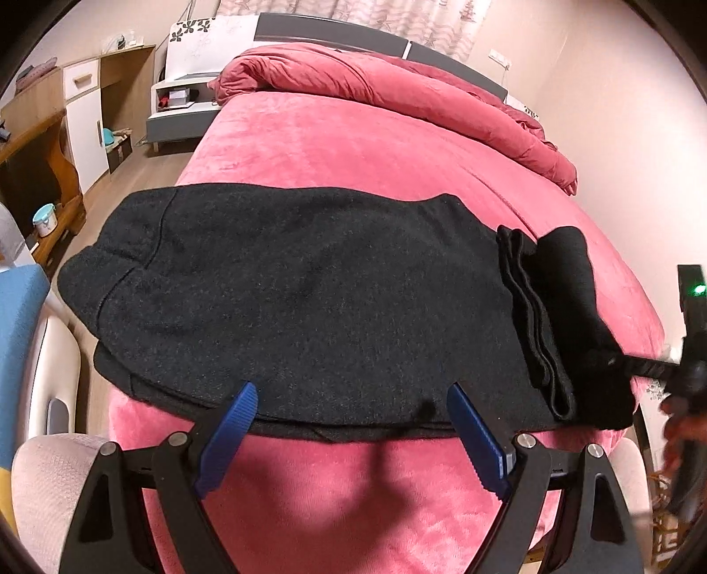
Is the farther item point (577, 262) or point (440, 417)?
point (577, 262)

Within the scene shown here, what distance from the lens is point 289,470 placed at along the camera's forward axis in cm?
13.6

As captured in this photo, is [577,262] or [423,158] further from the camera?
[423,158]

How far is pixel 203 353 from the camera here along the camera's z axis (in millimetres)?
121

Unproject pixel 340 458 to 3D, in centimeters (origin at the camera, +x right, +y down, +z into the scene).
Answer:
(-0.6, 9.1, 14.7)

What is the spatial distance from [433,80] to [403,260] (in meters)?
0.974

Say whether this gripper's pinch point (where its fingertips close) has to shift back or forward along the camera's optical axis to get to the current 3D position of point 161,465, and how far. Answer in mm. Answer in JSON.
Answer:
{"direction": "back", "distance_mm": 77}

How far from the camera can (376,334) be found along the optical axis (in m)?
0.176

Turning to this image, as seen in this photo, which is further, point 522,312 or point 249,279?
point 522,312

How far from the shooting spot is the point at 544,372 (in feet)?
0.656

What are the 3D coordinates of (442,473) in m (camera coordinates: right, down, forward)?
(0.063, 0.113, 0.154)

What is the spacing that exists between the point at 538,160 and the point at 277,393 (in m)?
1.419

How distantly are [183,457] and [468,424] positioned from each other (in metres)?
0.098

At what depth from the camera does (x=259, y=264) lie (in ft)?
0.547

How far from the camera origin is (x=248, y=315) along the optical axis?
0.474 feet

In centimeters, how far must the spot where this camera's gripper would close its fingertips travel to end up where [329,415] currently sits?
2.4

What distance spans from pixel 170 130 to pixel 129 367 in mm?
1637

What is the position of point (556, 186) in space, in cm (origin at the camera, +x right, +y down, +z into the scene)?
(108.5, -64.5, 102.6)

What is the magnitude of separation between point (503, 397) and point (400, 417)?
10.4cm

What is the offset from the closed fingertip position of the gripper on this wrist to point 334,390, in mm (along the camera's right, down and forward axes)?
(-9, 10, 12)

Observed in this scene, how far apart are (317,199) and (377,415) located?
16.6cm

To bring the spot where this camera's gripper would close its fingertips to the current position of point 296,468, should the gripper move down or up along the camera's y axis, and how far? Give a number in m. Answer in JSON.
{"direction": "down", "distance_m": 0.059}

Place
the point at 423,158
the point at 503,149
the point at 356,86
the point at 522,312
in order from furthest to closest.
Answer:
the point at 503,149 → the point at 356,86 → the point at 423,158 → the point at 522,312

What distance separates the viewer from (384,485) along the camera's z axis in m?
0.142

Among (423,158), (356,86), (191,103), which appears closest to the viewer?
(423,158)

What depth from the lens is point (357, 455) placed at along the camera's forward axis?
5.91 inches

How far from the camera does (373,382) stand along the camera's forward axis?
0.506 feet
